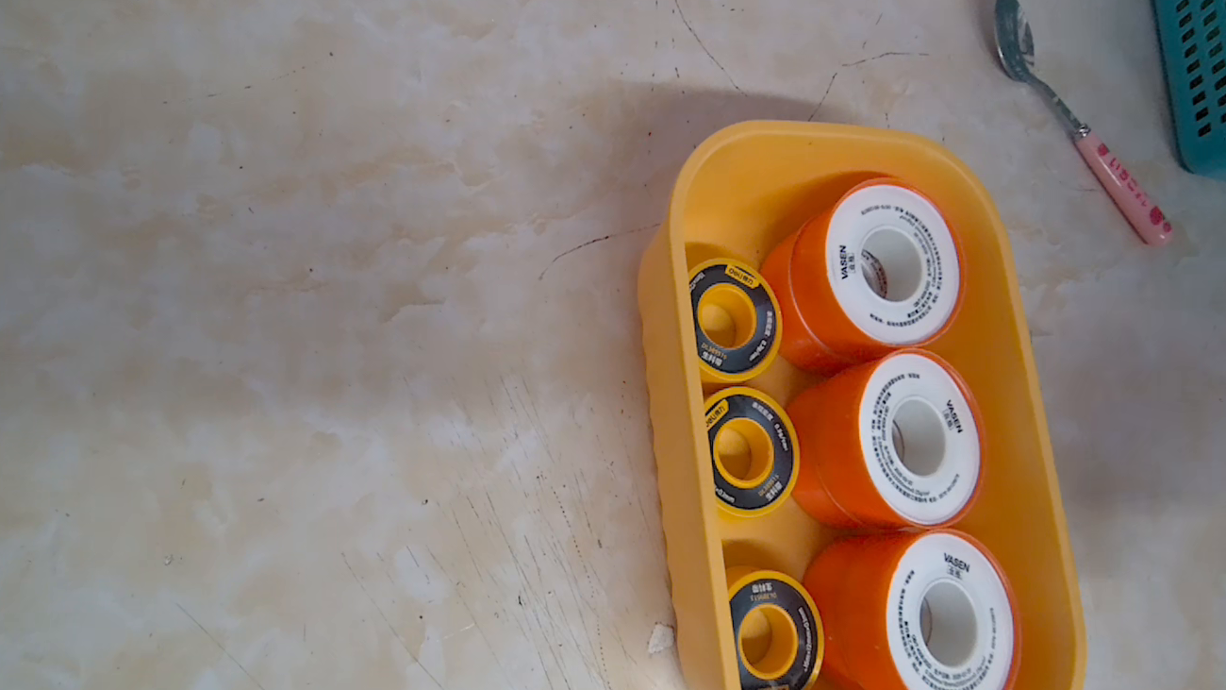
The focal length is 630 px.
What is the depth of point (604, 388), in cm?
28.5
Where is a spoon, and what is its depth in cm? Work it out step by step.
Pixel: (1054, 97)
Endpoints: (995, 12), (1152, 243)
Size in the image = √((1152 - 995)² + (243 - 12)²) = 279 px
Actual size ≈ 16.3 cm
Distance = focal length · actual size / size in the image = 630 · 16.3 / 279 = 36.8 cm
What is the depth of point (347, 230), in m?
0.265
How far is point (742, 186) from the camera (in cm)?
27.9
